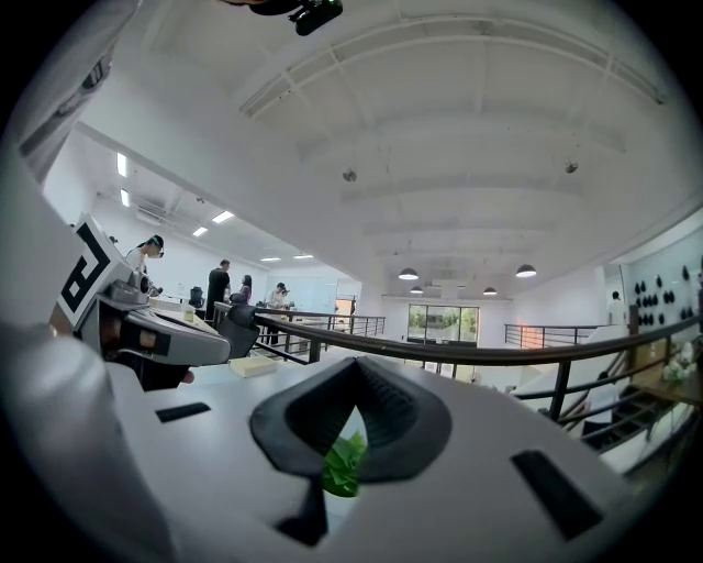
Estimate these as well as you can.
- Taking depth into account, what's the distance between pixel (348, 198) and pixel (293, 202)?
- 154.7 centimeters
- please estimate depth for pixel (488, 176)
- 232.6 centimeters
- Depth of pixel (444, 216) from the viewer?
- 371.5 centimeters
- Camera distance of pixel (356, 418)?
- 49.7 centimeters
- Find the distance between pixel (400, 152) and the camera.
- 232.5 centimeters
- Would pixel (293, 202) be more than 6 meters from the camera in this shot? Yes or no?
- no
